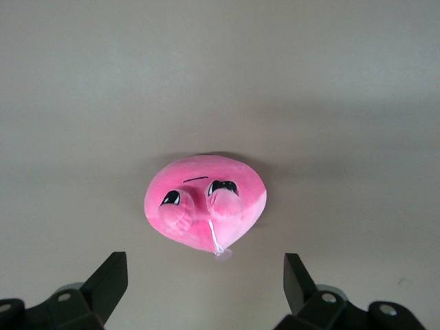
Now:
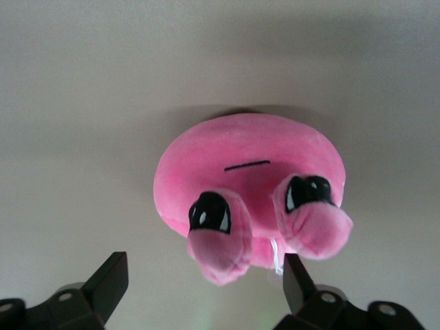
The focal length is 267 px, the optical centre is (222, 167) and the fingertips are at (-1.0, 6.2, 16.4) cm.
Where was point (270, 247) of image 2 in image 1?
[209, 227]
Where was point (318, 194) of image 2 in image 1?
[223, 185]
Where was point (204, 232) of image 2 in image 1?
[165, 205]
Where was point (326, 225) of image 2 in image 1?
[224, 198]
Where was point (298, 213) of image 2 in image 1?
[212, 194]
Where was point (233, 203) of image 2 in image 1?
[182, 194]
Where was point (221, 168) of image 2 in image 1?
[181, 181]
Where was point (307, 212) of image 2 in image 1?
[216, 193]
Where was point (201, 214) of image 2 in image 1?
[165, 199]
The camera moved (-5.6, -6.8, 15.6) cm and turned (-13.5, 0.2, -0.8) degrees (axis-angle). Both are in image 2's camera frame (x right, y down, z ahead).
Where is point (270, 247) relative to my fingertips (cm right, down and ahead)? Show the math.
In image 1: (209, 227)
Lens distortion: small
Without the rotation = (209, 227) rotated by (13.5, -0.2, 0.8) degrees = (208, 163)
Parallax in y = 163 - 247 = -84 px
Pixels from centre = 163 - 167 = -4 px
Depth = (focal length × move down - pixels from centre × move ahead) / parallax = (267 × (-6.8) - (-4) × 15.6) / (-84) = (-1815.6 - (-62.4)) / (-84) = -1753.2 / (-84) = 20.9 cm
Right of the camera = (x - centre x) × depth / focal length = (270 - 222) × 20.9 / 267 = 3.8 cm
Down from the camera = (y - centre y) × depth / focal length = (247 - 167) × 20.9 / 267 = 6.3 cm
From the fingertips = (right, down, depth) - fingertips = (3.8, 6.3, 20.9) - (-1.0, 6.2, 16.4) = (4.8, 0.1, 4.5) cm
Between the fingers? no
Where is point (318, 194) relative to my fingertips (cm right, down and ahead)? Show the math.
In image 1: (223, 185)
Lens distortion: small
Without the rotation = (223, 185) rotated by (13.5, -0.2, 0.8) degrees = (222, 122)
Parallax in x = 222 - 318 = -96 px
Pixels from centre = 222 - 222 = 0 px
Depth = (focal length × move right - pixels from centre × move ahead) / parallax = (267 × (-5.6) - 0 × 15.6) / (-96) = (-1495.2 - 0) / (-96) = -1495.2 / (-96) = 15.6 cm
Right of the camera = (x - centre x) × depth / focal length = (318 - 222) × 15.6 / 267 = 5.6 cm
Down from the camera = (y - centre y) × depth / focal length = (194 - 167) × 15.6 / 267 = 1.6 cm
From the fingertips = (right, down, depth) - fingertips = (5.6, 1.6, 15.6) - (-1.0, 6.2, 16.4) = (6.6, -4.6, -0.8) cm
Between the fingers? no
